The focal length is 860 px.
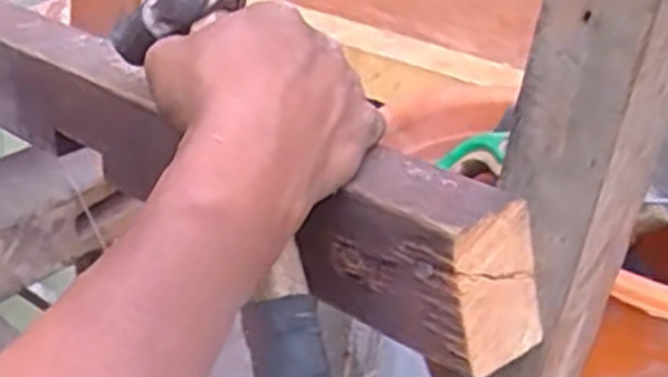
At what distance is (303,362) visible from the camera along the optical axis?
35.3cm

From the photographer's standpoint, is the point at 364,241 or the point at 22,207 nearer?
the point at 364,241

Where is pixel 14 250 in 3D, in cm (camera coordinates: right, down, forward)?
(-28.2, 5.5, 76.9)

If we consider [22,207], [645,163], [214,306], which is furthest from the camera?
[22,207]

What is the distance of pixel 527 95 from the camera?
353 mm

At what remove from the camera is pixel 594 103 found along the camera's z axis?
0.335m

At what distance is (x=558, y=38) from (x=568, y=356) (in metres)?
0.169

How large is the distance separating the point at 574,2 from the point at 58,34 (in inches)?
12.60

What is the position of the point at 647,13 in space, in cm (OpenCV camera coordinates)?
(11.2, -6.3, 30.7)

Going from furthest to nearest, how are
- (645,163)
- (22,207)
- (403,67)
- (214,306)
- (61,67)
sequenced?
(22,207) > (403,67) > (61,67) > (645,163) > (214,306)

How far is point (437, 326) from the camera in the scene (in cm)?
36.7

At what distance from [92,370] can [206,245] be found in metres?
0.056

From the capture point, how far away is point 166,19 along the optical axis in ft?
1.357

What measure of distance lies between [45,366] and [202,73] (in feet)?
0.409

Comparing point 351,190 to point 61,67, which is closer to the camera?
point 351,190

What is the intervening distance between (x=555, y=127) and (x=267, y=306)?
0.455 feet

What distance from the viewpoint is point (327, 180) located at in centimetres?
35.6

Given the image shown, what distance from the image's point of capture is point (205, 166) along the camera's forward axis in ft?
1.011

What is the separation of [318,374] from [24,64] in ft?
0.896

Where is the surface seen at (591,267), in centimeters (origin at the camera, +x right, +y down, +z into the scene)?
(11.5, 3.5, 38.6)

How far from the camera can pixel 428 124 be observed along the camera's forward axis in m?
0.634

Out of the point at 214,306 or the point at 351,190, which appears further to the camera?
the point at 351,190

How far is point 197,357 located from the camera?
0.983 ft
